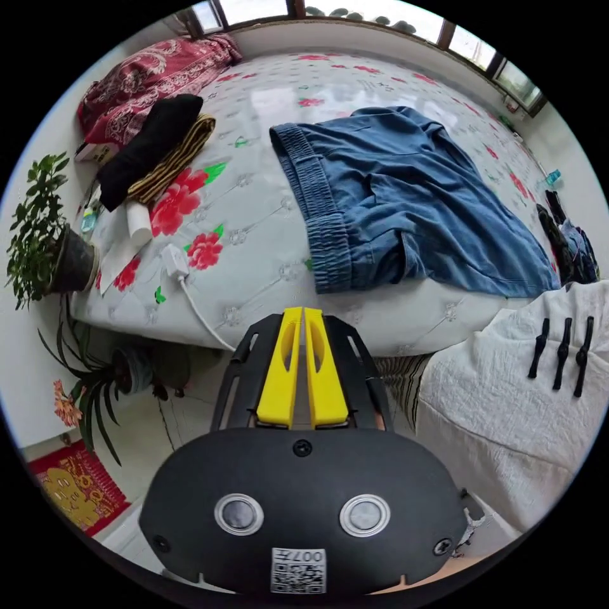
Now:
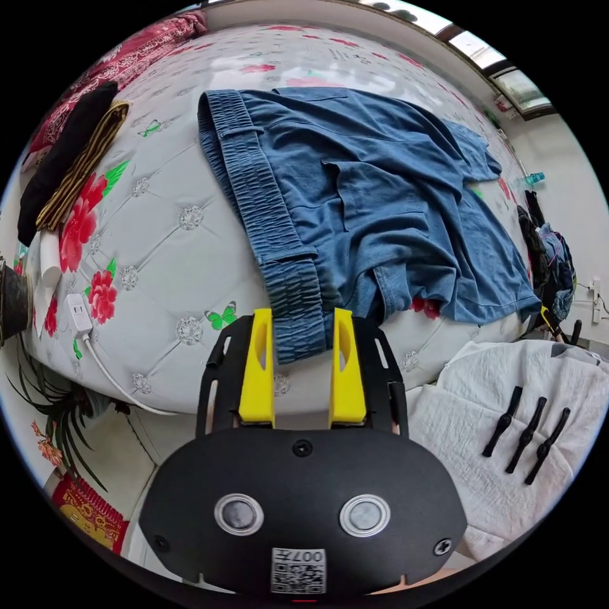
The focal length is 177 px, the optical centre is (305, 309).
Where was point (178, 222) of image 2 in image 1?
[282, 205]
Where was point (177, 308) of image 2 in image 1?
[280, 256]
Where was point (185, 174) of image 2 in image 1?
[282, 176]
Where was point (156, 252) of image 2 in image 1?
[264, 221]
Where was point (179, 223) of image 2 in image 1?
[283, 205]
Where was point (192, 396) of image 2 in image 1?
hidden
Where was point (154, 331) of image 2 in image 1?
[258, 272]
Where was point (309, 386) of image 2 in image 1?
[376, 319]
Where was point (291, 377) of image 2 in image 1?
[363, 310]
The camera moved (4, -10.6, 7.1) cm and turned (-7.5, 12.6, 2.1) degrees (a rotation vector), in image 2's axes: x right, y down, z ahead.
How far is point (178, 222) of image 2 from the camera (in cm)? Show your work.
Same point in image 1: (282, 205)
Lens distortion: too large to triangulate
Depth by eye ≈ 15.2 cm
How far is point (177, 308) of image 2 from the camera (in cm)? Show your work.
Same point in image 1: (280, 256)
Lens distortion: too large to triangulate
Depth by eye ≈ 15.6 cm
